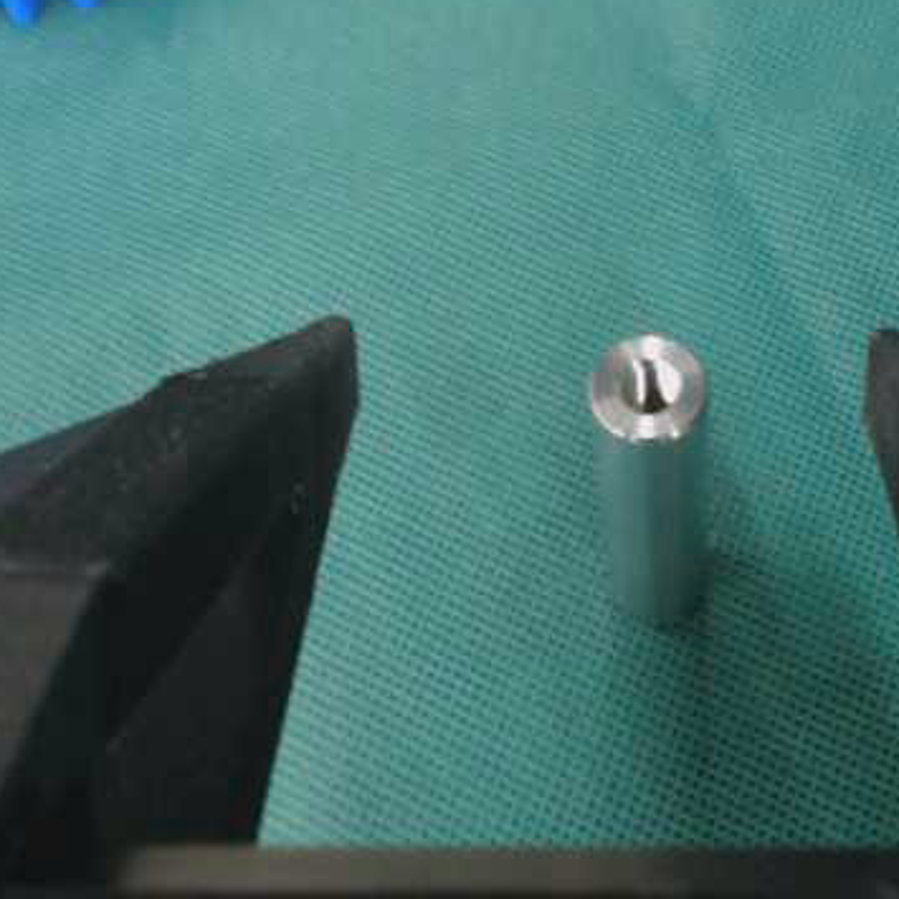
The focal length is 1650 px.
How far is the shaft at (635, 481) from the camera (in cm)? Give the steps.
True size ≈ 1.1 cm
Edges: (599, 485), (703, 476)
Size in pixels = √((703 - 599)² + (485 - 476)²) = 104 px
Depth = focal length · true size / size in pixels = 1650 · 1.1 / 104 = 17.5 cm
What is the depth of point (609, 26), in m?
0.248
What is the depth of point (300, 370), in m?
0.135
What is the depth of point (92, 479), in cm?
10.8
